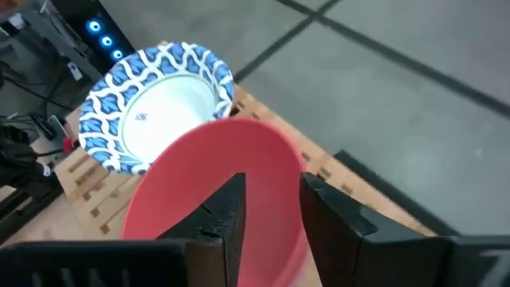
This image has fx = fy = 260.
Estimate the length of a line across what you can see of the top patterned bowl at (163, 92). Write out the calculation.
Actual size ~ 17.9 cm
Opposite edges: (85, 149), (218, 58)
Apparent size = sqrt((218 - 85)**2 + (149 - 58)**2) = 161 px
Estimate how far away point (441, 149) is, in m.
1.206
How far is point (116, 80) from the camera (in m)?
0.330
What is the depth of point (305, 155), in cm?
28.3
